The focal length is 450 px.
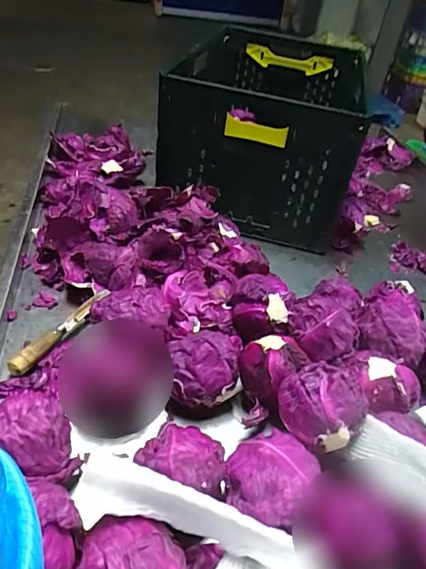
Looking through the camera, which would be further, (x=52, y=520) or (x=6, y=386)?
(x=6, y=386)

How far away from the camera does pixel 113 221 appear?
752 millimetres

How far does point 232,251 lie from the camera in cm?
85.5

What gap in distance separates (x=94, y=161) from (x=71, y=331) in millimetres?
511

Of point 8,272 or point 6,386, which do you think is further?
point 8,272

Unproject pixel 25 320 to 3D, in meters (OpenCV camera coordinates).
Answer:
(-0.294, 0.056, 0.706)

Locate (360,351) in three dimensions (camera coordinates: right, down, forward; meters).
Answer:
(0.205, 0.093, 0.626)

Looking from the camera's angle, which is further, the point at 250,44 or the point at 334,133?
the point at 250,44

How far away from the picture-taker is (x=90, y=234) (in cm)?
76.4

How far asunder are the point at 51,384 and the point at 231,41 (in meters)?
1.058

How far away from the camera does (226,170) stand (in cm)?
87.5

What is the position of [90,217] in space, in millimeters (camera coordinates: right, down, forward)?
(-210, -115, 770)

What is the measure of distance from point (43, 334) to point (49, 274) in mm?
160

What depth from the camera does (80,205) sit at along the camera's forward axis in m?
0.855

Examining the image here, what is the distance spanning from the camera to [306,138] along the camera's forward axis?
0.811 m

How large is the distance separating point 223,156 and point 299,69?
1.714 ft

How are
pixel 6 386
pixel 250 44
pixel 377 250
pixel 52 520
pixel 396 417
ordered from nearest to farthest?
pixel 52 520 < pixel 396 417 < pixel 6 386 < pixel 377 250 < pixel 250 44

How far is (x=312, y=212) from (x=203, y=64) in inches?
17.19

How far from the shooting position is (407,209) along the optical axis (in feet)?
3.737

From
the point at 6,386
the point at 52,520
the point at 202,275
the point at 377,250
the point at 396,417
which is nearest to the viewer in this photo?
the point at 52,520

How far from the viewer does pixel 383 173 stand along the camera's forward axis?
126.8 cm

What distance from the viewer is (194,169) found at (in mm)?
905

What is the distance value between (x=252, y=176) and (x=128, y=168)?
1.062ft
